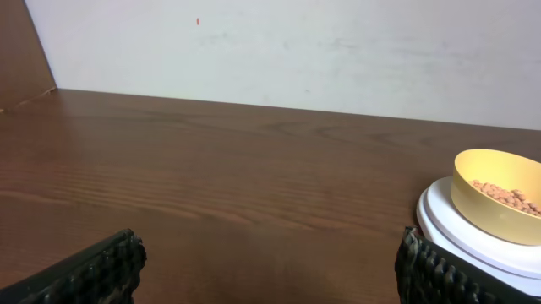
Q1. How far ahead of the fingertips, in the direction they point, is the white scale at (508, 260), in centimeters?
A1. I'd say 11.8 cm.

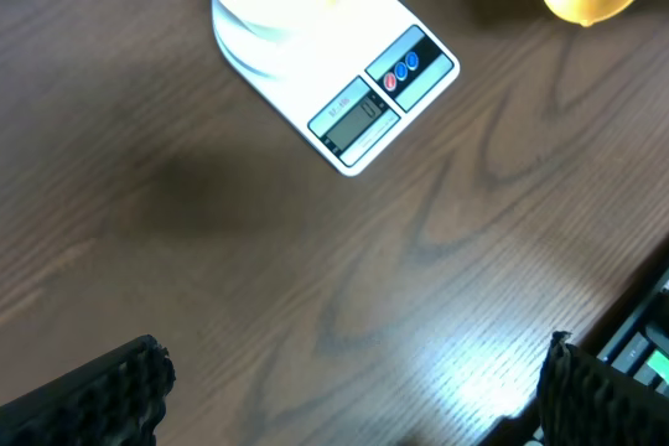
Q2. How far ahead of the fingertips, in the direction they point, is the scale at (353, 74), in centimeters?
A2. I'd say 31.2 cm.

